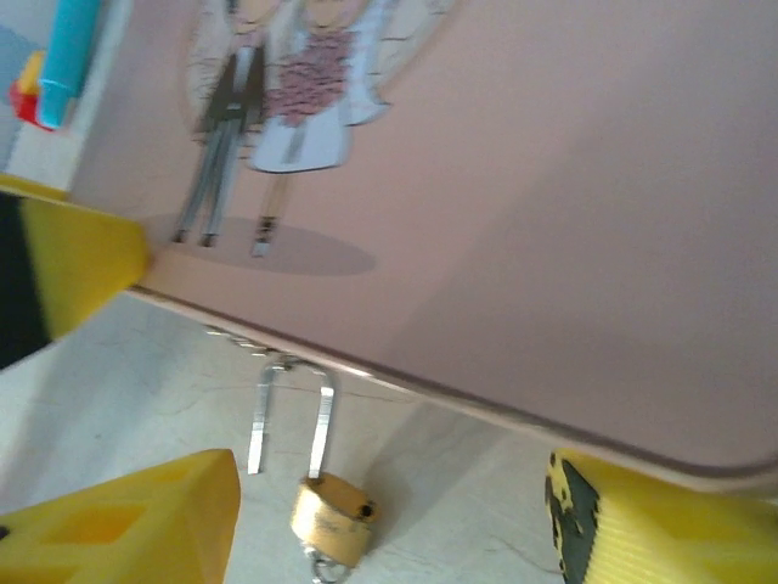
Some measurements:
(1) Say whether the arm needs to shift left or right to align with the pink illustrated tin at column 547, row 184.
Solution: right
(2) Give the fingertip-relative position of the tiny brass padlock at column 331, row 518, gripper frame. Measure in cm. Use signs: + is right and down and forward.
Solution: (-2.0, 7.1, 4.6)
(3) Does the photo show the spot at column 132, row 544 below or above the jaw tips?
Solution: below
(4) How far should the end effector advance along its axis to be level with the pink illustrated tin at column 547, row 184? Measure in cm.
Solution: 1.4
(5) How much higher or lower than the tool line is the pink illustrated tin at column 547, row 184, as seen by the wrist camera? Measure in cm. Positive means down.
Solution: -5.3
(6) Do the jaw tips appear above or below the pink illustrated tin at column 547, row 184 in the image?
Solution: below
